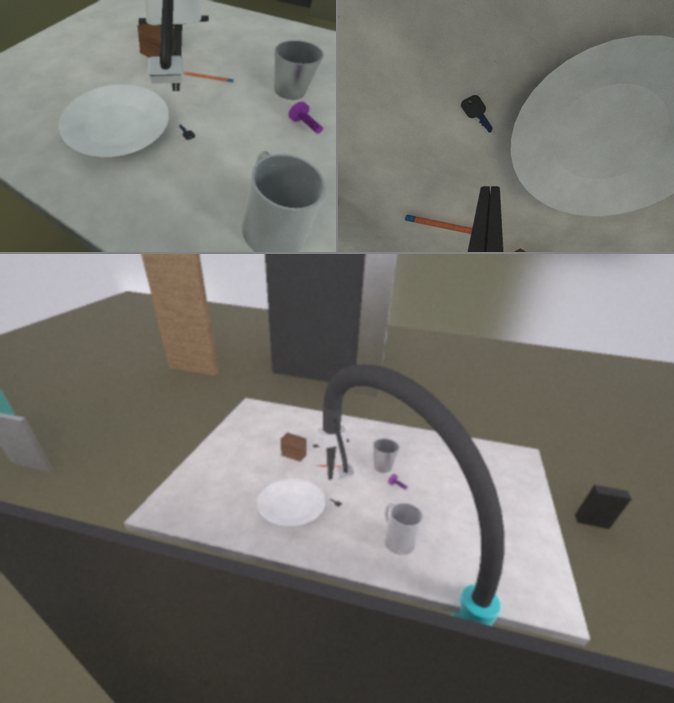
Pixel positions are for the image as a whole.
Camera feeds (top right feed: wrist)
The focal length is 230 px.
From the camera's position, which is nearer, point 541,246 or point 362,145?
point 362,145

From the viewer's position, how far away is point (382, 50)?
189mm

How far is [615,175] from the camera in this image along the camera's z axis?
10.00 inches

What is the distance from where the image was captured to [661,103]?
20.9 centimetres

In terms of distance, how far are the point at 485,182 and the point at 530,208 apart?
7.3 centimetres

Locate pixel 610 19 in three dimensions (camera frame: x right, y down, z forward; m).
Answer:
(0.081, -0.083, 0.176)

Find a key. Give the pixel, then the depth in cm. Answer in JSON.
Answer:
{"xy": [476, 110], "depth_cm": 21.4}

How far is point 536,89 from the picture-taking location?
18.4 centimetres

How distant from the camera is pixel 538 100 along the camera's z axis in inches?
7.57

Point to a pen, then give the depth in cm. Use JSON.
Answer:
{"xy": [438, 224], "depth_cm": 29.5}

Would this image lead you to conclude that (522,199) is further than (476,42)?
Yes

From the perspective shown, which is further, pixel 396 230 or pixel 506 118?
pixel 396 230

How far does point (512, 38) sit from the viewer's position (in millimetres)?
184

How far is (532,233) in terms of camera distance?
314 millimetres

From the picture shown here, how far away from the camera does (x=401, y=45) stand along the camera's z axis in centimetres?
18.7

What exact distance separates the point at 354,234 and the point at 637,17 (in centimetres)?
41.6

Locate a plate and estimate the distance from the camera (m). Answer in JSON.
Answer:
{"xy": [601, 130], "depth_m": 0.223}

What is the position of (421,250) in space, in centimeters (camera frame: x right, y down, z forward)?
(-12.6, 18.5, 33.6)

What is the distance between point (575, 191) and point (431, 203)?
0.176m

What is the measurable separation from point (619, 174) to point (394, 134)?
246 mm
